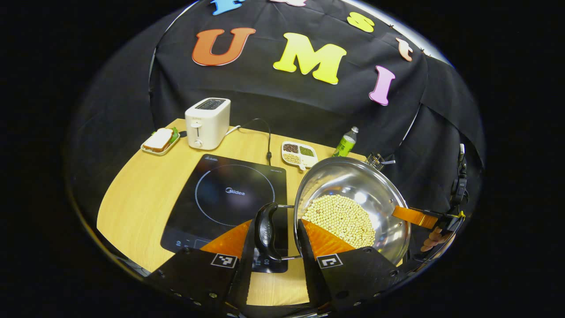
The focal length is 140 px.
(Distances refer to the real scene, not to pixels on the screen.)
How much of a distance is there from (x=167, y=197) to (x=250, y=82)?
63.6cm

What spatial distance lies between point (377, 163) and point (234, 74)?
0.835 meters

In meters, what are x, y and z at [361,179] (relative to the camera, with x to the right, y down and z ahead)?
(0.156, 0.042, 0.239)

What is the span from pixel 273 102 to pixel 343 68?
17.08 inches

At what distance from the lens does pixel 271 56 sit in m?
0.487

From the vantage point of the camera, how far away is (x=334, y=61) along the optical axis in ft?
1.636

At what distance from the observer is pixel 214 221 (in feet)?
0.784

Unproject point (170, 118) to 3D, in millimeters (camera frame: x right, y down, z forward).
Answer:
(-653, -284, 607)

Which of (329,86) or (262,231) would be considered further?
(329,86)

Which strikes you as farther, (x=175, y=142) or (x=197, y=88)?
(x=197, y=88)

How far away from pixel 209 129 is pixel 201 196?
9.59 inches

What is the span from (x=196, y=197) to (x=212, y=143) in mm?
242

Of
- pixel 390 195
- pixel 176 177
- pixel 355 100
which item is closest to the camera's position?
pixel 390 195

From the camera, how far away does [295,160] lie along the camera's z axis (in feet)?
1.735

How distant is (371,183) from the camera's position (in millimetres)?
235

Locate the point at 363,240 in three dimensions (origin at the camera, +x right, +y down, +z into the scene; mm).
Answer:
(139, 152, 173)

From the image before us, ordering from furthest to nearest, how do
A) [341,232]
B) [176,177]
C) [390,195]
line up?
[176,177] → [390,195] → [341,232]

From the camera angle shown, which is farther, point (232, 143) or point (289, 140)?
point (289, 140)

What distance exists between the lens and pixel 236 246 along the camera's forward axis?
0.084m

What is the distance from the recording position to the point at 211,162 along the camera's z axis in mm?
364

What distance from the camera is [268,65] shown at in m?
0.525

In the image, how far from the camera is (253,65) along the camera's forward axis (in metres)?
0.515

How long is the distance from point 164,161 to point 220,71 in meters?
0.525
